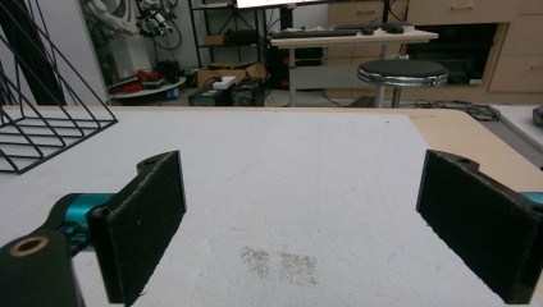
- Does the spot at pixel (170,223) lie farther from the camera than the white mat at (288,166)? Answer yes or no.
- no
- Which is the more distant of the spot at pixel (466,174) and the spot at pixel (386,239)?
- the spot at pixel (386,239)
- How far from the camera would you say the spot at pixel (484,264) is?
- 74 mm
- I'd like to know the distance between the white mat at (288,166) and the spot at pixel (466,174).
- 217 mm
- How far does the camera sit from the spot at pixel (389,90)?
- 2259 mm
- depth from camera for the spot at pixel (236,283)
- 173 mm
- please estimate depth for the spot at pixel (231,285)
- 171 mm
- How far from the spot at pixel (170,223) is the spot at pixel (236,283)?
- 105 mm
